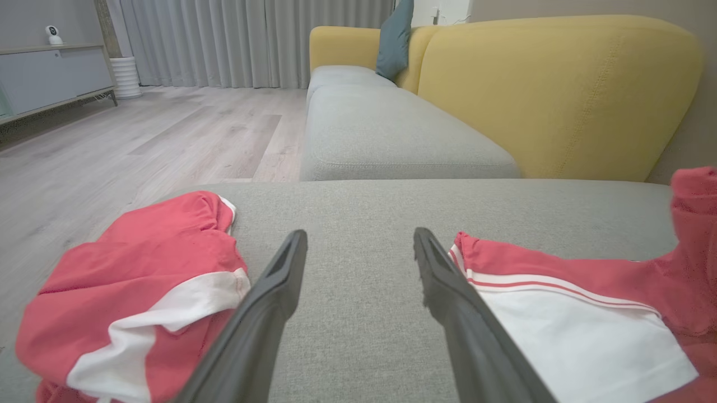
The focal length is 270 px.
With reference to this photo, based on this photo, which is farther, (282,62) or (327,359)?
(282,62)

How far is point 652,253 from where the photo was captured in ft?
1.018

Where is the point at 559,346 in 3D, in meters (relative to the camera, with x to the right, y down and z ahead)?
(0.150, 0.099, 0.199)

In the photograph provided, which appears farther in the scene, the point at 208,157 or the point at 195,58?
the point at 195,58

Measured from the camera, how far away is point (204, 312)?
0.173m

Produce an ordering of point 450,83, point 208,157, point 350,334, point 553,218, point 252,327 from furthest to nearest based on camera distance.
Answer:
point 208,157 → point 450,83 → point 553,218 → point 350,334 → point 252,327

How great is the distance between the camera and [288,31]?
123.88 inches

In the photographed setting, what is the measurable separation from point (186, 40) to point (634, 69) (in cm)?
398.2

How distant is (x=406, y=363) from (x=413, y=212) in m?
0.202

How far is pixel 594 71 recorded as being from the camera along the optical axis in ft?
1.818

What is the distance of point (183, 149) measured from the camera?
5.046 ft

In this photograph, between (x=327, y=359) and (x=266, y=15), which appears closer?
(x=327, y=359)

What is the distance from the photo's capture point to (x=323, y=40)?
2.456 m

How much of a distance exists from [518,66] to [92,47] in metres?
3.007

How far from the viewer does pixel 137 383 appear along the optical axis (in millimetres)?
153

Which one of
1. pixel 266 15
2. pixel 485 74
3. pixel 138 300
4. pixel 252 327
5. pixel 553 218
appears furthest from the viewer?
pixel 266 15

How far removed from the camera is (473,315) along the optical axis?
69 millimetres

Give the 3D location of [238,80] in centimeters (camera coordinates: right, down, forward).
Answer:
(-149.2, -165.2, 334.1)

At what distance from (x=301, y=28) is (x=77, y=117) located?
2380 millimetres

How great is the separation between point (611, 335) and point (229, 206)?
1.326 ft

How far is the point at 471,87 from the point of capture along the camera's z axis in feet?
3.252

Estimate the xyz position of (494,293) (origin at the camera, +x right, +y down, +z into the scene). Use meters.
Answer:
(0.118, 0.069, 0.236)

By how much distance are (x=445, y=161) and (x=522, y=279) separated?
1.509ft
